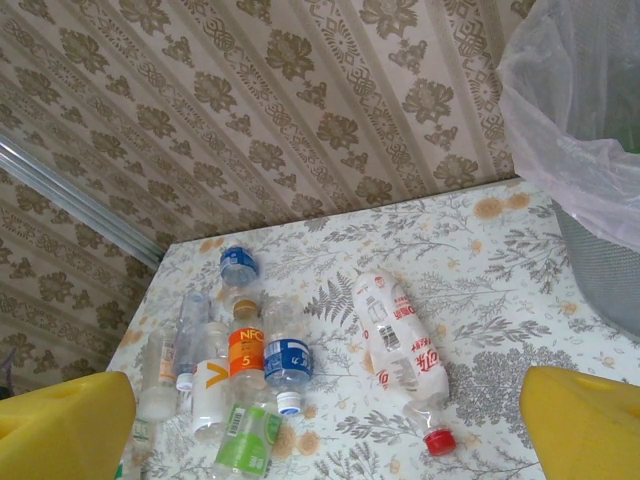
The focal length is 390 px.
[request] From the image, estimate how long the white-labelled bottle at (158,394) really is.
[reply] about 162 millimeters
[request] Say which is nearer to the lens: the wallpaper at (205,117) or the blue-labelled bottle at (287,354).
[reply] the blue-labelled bottle
